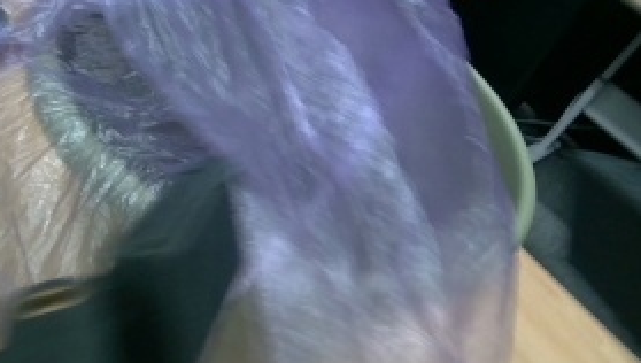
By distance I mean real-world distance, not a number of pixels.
- How far are point [538, 175] and point [529, 331] from each other? No need to be exact.
- 1.5 m
- How far into the scene is point [538, 175], counting from the camera? No need to be exact.
- 1.8 m
- For the log: distance between point [603, 86] and point [506, 8]? No need to be exact.
- 0.4 m
- What's the camera depth reading for point [603, 86]? No need to be exact.
- 1.7 m
